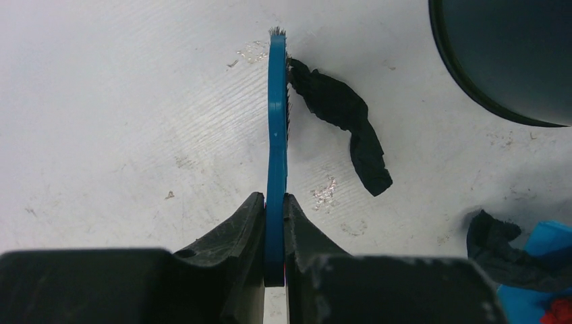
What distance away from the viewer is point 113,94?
266 millimetres

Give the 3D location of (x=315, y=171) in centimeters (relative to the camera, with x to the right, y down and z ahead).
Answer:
(2.9, 0.5, 27.5)

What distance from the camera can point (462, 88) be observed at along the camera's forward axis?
0.24m

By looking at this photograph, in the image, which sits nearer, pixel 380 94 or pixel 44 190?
pixel 380 94

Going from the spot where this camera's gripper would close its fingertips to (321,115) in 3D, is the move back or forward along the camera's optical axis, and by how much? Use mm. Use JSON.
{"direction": "forward", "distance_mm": 104}

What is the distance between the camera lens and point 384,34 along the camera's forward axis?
0.780 feet

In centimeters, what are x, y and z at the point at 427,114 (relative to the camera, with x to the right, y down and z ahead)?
(12.5, -4.5, 25.3)

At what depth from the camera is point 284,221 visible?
114 mm

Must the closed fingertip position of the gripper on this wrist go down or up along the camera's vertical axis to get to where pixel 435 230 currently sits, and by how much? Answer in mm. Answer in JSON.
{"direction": "down", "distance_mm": 47}

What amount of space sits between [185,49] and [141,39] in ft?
0.13

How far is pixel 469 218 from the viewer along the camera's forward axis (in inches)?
10.95

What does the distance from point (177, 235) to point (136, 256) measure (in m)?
0.29

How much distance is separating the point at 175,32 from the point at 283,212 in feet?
0.68

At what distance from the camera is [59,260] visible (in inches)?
1.31

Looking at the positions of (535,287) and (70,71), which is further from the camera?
(70,71)

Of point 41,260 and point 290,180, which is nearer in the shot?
point 41,260

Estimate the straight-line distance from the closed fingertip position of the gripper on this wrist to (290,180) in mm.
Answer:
130

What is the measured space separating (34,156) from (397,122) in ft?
1.16

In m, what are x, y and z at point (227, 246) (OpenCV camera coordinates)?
(-0.016, 0.022, 0.082)

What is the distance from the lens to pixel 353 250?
0.30m

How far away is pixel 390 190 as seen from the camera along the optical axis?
276mm

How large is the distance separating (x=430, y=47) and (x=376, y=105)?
0.202ft

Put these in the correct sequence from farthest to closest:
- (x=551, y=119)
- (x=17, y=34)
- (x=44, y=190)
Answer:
(x=44, y=190) > (x=17, y=34) > (x=551, y=119)

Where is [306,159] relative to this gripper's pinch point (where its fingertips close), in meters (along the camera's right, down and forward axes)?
(0.026, -0.022, 0.123)

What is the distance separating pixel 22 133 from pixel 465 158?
0.42 m

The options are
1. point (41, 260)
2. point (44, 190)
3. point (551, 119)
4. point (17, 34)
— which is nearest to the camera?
point (41, 260)

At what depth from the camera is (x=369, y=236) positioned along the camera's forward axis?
290 mm
